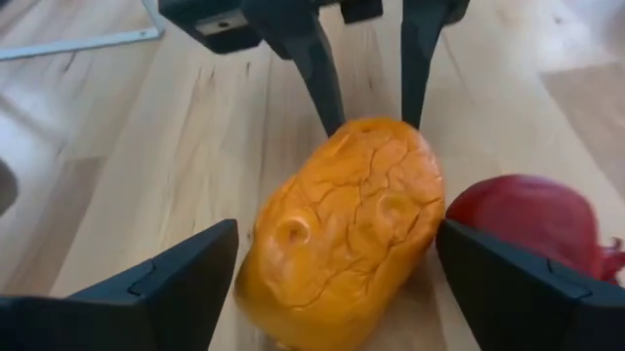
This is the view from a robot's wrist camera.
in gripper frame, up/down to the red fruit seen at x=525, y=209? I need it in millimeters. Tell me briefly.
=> You need 13 mm up.
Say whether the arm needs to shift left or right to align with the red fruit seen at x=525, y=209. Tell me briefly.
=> I'd say right.
